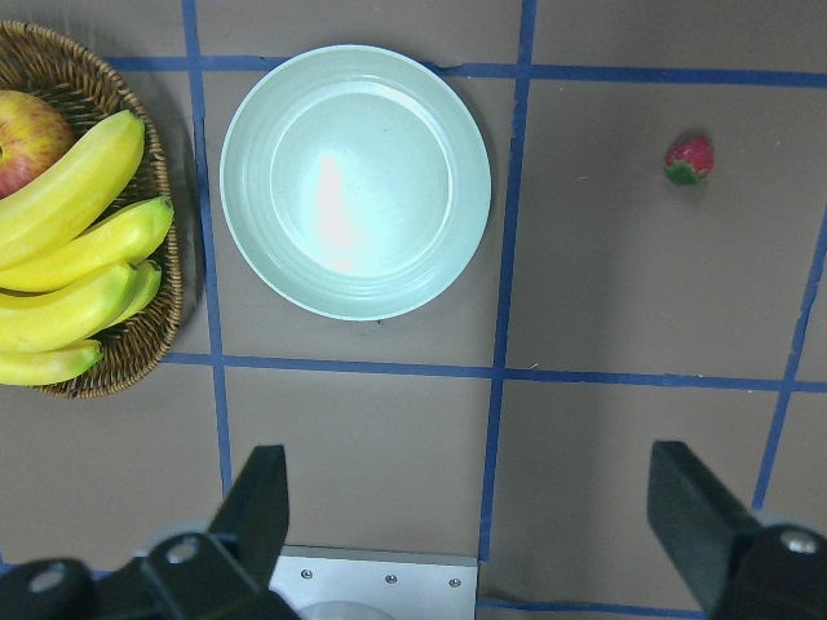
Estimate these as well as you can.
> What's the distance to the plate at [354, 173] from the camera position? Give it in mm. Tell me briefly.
Relative to the camera, the plate at [354, 173] sits at a depth of 451 mm.
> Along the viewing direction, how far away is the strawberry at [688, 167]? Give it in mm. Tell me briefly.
The estimated depth of the strawberry at [688, 167] from the camera is 418 mm.
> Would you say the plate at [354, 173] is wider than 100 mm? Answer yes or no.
Yes
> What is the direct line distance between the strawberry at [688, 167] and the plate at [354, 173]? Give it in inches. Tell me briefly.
A string stretched from the strawberry at [688, 167] to the plate at [354, 173] would measure 9.3 in.
